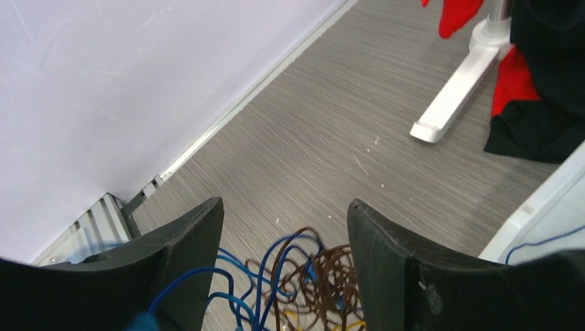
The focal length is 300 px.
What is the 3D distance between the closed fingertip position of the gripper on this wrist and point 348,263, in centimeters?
20.7

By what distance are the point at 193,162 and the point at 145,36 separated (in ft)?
0.692

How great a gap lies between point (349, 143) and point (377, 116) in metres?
0.055

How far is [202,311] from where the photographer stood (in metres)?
0.117

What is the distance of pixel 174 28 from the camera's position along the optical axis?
48.5cm

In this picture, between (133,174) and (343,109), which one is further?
(133,174)

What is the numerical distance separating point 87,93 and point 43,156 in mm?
121

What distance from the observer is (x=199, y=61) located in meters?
0.541

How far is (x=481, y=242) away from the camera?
287mm

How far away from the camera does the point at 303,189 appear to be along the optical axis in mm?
397

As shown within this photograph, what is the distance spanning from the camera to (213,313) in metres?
0.355

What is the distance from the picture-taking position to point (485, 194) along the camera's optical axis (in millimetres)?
309

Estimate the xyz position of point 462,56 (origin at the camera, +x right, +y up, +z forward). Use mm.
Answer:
(240, 156, 409)

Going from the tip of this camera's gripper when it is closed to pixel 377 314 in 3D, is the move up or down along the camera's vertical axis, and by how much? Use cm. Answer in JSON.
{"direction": "down", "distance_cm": 3.1}

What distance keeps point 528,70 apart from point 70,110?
0.622m

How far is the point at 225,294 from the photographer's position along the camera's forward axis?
35.0 centimetres

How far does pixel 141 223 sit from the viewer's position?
481 millimetres

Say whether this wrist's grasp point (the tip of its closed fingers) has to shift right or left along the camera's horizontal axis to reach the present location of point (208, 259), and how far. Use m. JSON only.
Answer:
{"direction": "left", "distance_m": 0.030}

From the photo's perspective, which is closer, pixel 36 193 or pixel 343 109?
pixel 343 109

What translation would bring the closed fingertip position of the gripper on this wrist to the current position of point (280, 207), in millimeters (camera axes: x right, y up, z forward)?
(-8, -33, 246)

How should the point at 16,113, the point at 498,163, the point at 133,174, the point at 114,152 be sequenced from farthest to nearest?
the point at 133,174
the point at 114,152
the point at 16,113
the point at 498,163

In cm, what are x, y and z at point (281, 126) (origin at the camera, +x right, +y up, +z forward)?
(-1.2, 6.8, 47.3)

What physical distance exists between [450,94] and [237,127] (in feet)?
1.057

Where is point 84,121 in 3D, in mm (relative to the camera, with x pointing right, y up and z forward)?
(-327, 76, 473)

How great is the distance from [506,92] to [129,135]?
56.9 centimetres

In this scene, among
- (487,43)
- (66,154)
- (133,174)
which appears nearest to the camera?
(487,43)
